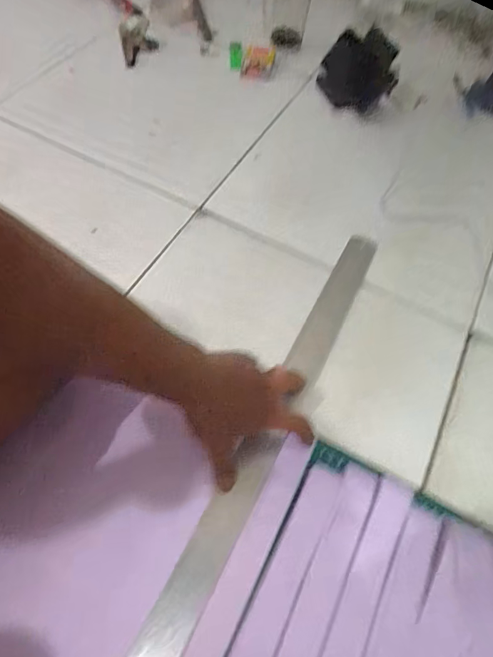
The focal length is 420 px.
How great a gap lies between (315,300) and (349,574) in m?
0.298

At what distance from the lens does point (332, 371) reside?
1.595ft

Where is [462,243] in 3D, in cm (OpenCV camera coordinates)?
(29.0, -11.4, 56.9)

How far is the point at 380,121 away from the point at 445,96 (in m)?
0.191

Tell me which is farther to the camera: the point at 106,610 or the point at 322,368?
the point at 322,368

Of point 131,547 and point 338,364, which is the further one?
point 338,364

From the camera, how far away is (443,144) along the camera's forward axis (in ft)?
2.268

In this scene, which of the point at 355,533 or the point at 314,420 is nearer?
the point at 355,533

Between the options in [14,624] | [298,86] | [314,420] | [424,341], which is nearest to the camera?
[14,624]

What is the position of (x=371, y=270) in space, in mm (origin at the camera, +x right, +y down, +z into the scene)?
(163, -75, 552)

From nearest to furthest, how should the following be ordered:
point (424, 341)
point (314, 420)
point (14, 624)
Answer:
point (14, 624)
point (314, 420)
point (424, 341)

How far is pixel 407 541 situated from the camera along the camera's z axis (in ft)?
1.264

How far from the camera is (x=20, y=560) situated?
36.5 cm

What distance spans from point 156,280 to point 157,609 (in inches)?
13.65

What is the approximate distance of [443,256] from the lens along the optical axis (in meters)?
0.560

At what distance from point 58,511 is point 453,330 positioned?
47.4 cm

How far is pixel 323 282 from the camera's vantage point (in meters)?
0.544

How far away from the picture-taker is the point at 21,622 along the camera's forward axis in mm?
348

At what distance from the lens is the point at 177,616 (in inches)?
14.37

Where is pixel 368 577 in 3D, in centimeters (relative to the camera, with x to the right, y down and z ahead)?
(10.8, 21.9, 37.3)

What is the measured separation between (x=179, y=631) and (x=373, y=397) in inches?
11.55

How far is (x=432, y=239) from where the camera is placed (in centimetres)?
57.5

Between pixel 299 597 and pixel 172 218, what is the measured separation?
522 millimetres
